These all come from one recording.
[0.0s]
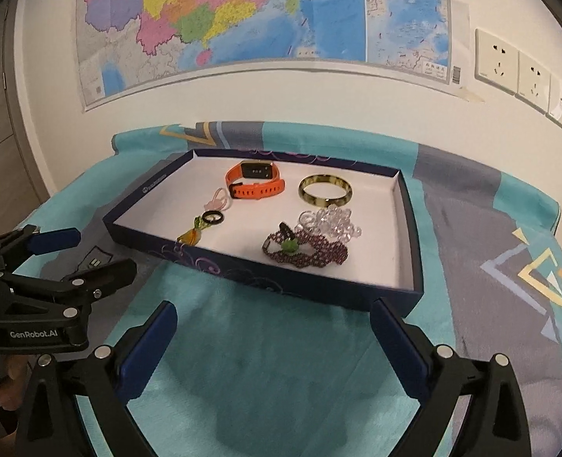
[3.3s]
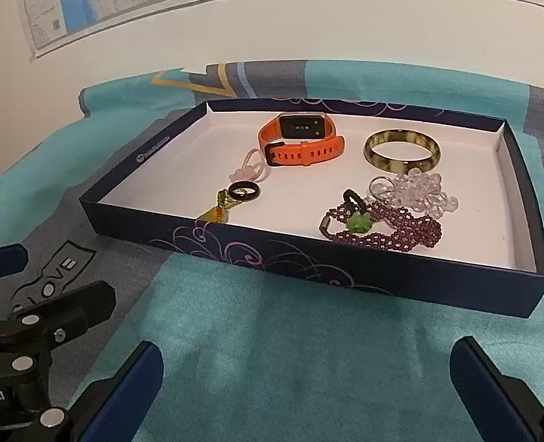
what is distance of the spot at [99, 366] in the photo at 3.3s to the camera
~15.9 cm
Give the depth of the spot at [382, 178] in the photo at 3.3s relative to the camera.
~24.5 cm
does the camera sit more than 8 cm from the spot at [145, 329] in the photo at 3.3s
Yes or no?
Yes
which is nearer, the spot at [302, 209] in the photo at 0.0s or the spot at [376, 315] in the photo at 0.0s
The spot at [376, 315] in the photo at 0.0s
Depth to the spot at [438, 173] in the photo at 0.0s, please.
~31.2 cm
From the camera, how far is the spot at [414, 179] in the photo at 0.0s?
~28.8 cm
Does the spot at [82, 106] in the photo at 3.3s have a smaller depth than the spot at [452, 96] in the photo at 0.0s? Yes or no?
No
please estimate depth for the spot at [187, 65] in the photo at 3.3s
~46.6 cm
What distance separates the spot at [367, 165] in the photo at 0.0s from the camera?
~27.1 cm
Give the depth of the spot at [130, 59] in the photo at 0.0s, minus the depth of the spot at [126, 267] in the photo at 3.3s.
14.2 cm
